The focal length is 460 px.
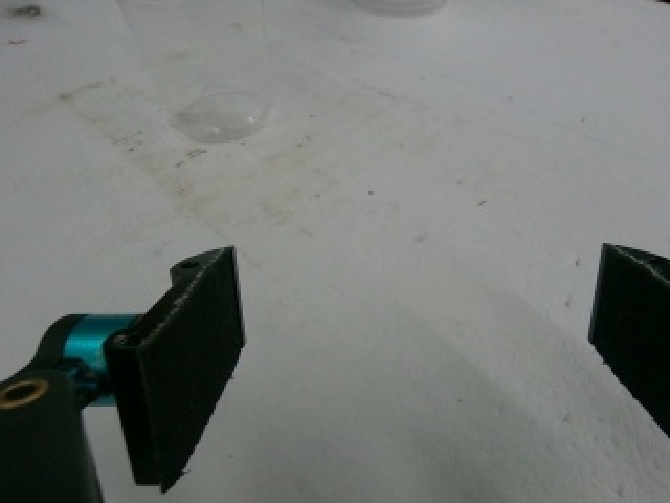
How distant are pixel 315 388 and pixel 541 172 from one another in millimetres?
133

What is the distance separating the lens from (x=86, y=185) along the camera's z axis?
0.647ft

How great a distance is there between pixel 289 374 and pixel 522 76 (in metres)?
0.210

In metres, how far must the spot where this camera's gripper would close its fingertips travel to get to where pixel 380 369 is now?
0.033

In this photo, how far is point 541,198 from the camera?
17.8 centimetres

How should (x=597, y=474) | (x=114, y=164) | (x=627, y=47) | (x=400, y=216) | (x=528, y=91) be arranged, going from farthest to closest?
(x=627, y=47), (x=528, y=91), (x=114, y=164), (x=400, y=216), (x=597, y=474)

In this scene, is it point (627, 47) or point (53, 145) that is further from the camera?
point (627, 47)

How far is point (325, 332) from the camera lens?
14.2 centimetres

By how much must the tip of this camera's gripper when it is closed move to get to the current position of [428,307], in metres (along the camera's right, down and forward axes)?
(0.013, 0.009, 0.034)

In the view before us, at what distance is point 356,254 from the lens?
0.532 ft

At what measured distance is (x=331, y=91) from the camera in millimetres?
243

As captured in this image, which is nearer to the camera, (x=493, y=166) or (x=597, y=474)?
(x=597, y=474)

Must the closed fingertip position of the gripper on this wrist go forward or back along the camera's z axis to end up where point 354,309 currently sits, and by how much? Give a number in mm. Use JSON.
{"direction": "forward", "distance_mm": 35}

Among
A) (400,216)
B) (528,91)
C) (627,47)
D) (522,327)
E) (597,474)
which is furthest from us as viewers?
(627,47)

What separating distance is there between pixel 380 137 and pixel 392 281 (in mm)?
86

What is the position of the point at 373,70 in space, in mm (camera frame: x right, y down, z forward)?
(23, -103, 257)

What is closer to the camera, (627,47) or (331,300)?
(331,300)

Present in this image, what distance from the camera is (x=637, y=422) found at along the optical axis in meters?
0.116

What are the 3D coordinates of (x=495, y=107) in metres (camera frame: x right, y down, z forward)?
(0.081, -0.073, 0.224)

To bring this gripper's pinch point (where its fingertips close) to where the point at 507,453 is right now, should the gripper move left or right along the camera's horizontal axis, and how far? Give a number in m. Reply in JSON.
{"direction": "right", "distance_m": 0.027}

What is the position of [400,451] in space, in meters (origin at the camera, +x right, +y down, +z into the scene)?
(0.017, 0.052, 0.116)

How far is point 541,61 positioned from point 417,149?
0.119m

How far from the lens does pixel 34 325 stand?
0.491ft

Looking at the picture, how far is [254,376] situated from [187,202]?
0.085m

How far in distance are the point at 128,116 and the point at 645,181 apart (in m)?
0.242

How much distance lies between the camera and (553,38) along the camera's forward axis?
277mm

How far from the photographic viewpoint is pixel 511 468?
11.1cm
